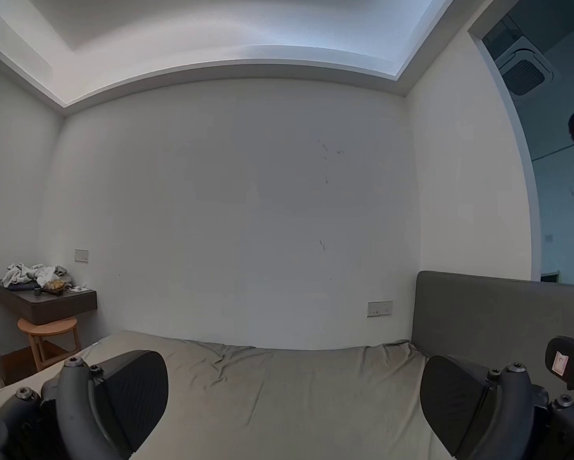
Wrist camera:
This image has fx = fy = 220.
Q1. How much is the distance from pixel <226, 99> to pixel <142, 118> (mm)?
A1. 693

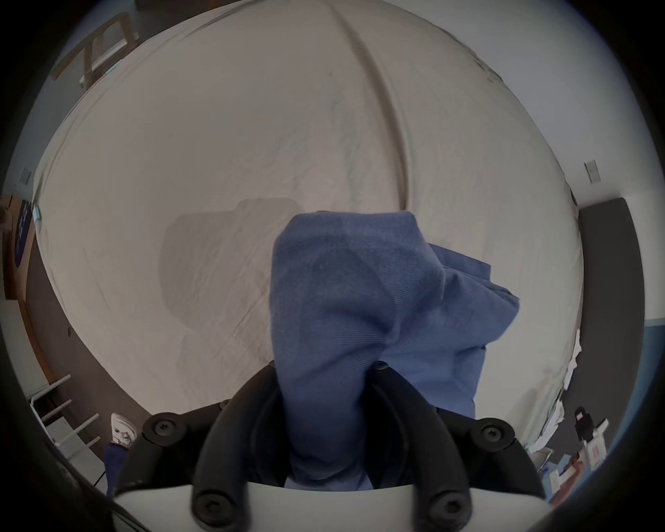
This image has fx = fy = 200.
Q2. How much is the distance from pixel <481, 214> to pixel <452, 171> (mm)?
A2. 62

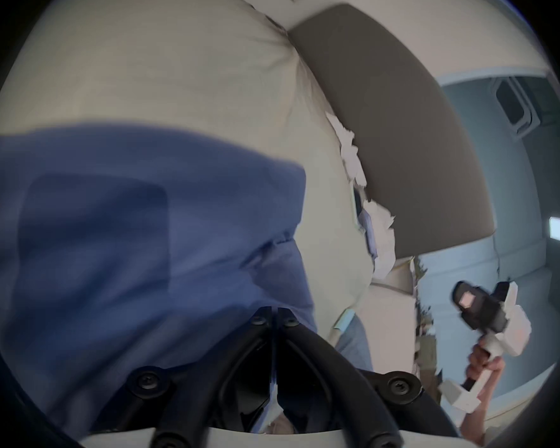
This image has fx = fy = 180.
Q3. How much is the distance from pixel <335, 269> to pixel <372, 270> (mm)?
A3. 262

